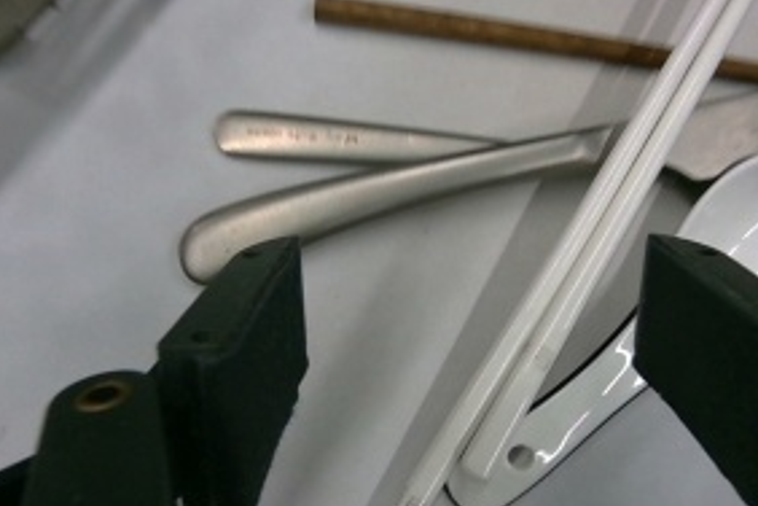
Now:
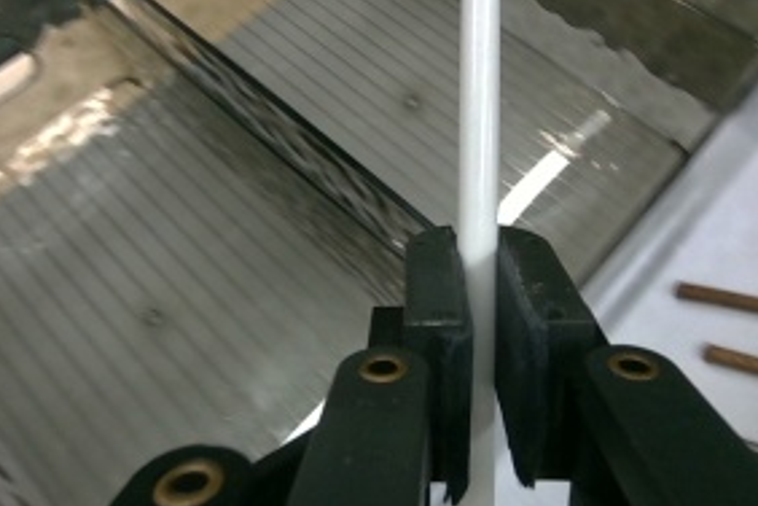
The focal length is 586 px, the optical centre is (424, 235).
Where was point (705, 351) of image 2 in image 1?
[314, 5]
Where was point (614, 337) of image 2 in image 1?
[171, 5]
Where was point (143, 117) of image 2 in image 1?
out of view
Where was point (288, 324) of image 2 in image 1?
out of view
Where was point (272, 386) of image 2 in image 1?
out of view
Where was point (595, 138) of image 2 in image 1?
out of view
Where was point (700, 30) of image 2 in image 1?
out of view
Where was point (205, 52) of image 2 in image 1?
out of view
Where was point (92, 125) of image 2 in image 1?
out of view
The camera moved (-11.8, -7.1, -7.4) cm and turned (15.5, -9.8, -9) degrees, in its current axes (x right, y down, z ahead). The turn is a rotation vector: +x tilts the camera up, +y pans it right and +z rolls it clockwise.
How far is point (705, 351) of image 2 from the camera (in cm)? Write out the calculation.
In image 1: (314, 5)
Lens distortion: small
Without the rotation = (314, 5) rotated by (-15.5, 9.8, 9) degrees = (442, 170)
Parallax in x = 442 − 705 = -263 px
Pixels from centre = 442 − 424 = 18 px
Depth = (focal length × move right − pixels from centre × move ahead) ÷ parallax = (586 × (-11.8) − 18 × (-7.4)) ÷ (-263) = (-6914.8 − (-133.2)) ÷ (-263) = -6781.6 ÷ (-263) = 25.8 cm
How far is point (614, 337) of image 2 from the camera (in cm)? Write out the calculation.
In image 1: (171, 5)
Lens distortion: small
Without the rotation = (171, 5) rotated by (-15.5, 9.8, 9) degrees = (318, 156)
Parallax in x = 318 − 614 = -296 px
Pixels from centre = 318 − 424 = -106 px
Depth = (focal length × move right − pixels from centre × move ahead) ÷ parallax = (586 × (-11.8) − (-106) × (-7.4)) ÷ (-296) = (-6914.8 − 784.4) ÷ (-296) = -7699.2 ÷ (-296) = 26.0 cm
